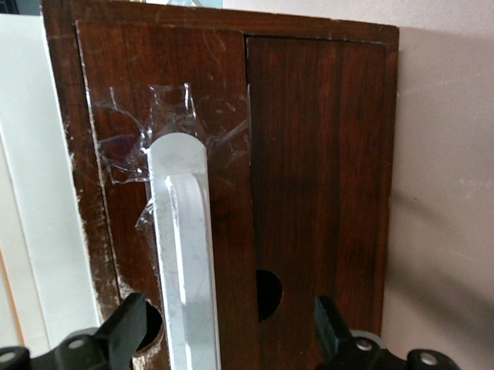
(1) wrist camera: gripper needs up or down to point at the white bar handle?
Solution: up
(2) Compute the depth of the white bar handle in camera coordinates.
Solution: 140 mm
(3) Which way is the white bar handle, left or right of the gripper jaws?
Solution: left
